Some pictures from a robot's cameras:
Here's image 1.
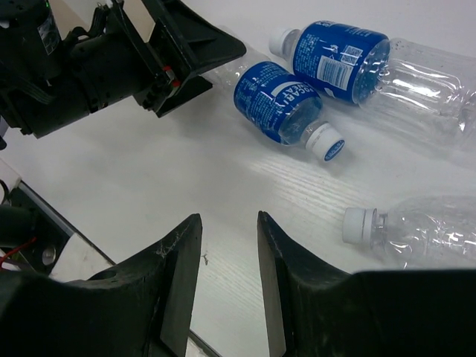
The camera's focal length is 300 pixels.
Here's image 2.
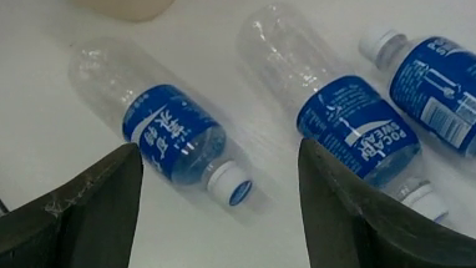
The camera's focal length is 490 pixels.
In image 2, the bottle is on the left.
